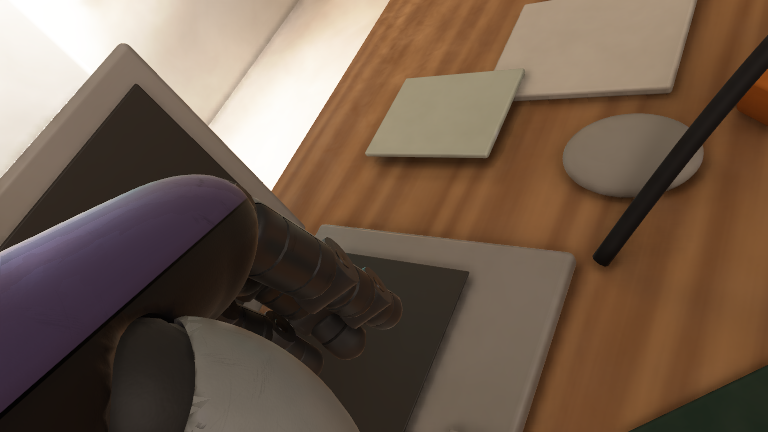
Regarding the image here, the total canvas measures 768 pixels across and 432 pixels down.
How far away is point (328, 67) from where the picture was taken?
262.5cm

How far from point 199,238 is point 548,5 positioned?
0.73 metres

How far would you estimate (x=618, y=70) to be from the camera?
642 millimetres

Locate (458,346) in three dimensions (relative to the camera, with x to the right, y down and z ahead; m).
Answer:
(0.067, 0.117, 0.523)

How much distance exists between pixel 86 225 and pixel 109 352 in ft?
0.13

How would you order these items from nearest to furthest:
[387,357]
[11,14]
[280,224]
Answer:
[280,224], [387,357], [11,14]

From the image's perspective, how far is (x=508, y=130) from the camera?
68.6 cm

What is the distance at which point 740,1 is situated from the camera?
0.63m

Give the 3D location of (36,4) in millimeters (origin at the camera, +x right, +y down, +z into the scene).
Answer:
(-1325, -807, 2218)

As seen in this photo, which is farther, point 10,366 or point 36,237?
point 36,237

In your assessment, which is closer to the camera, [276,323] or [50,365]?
[50,365]

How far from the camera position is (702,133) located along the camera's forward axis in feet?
1.47

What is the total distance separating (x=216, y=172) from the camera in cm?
60.9

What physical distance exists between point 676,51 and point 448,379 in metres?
0.42

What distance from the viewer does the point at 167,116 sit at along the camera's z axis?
56.1 centimetres

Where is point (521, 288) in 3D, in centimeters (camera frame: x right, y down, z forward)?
(12.5, 6.6, 52.8)

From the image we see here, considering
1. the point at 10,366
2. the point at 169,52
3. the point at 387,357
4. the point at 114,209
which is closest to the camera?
the point at 10,366

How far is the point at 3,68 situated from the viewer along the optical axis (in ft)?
5.59

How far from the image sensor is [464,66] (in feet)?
2.64

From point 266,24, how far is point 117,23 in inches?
32.48

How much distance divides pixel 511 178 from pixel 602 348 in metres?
0.22

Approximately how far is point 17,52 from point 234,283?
1935 mm

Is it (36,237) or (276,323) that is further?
(276,323)
